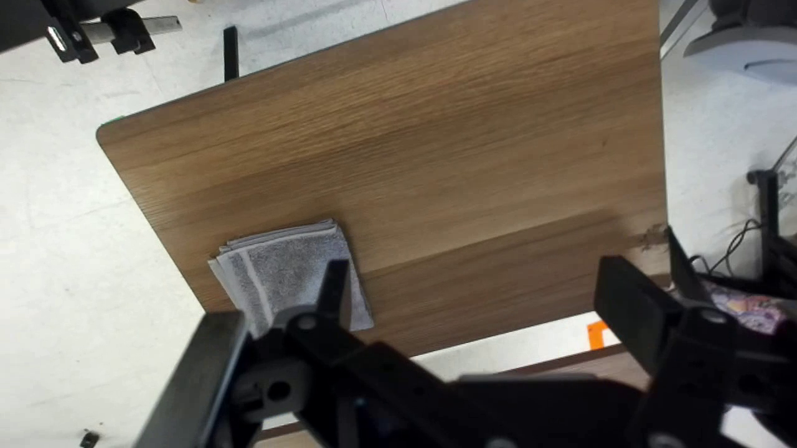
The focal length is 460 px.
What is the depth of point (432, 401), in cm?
8.1
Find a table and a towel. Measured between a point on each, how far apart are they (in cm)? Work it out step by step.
Table: pixel (448, 156), depth: about 53.2 cm
Towel: pixel (293, 267), depth: about 58.4 cm
Difference in the image plane: about 23.5 cm
Depth difference = 58.4 - 53.2 = 5.2 cm
Total distance = sqrt(difference in the image plane^2 + depth difference^2) = sqrt(23.5^2 + 5.2^2) = 24.1 cm
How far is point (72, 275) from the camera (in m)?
1.370
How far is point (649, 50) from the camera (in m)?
0.482
